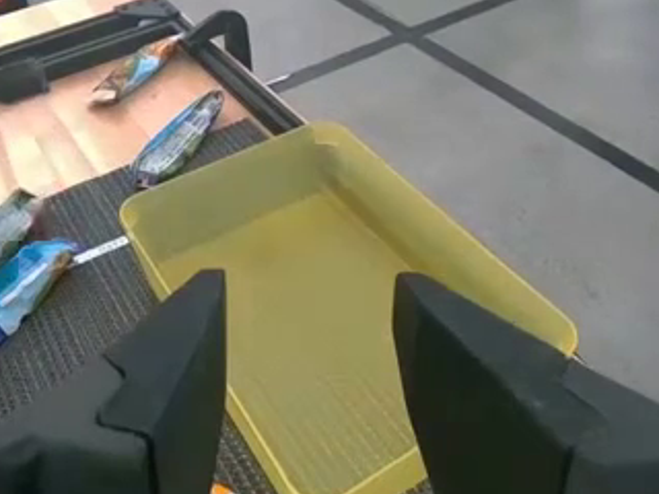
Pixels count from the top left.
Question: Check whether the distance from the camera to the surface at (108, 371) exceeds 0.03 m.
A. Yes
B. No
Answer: A

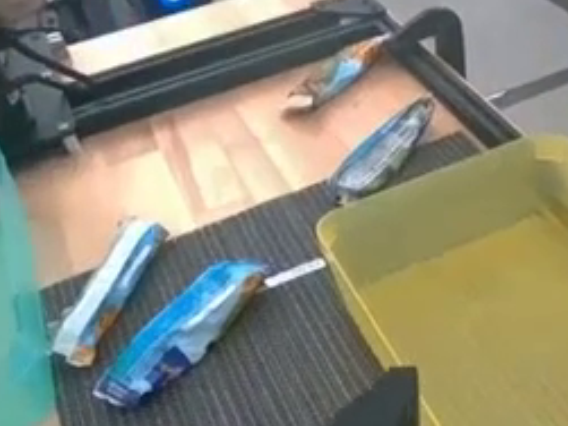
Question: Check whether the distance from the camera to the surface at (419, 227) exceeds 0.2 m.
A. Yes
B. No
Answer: A

